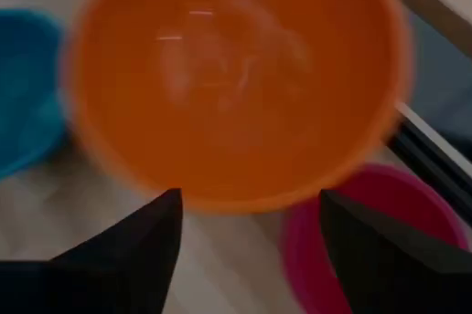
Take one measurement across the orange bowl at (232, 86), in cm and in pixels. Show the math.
Real size ≈ 21.7 cm
Edge pixels: (69, 99), (403, 99)
Size in the image = 403 − 69 = 334 px
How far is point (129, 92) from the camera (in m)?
0.235
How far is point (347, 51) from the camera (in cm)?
22.3
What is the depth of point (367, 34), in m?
0.211
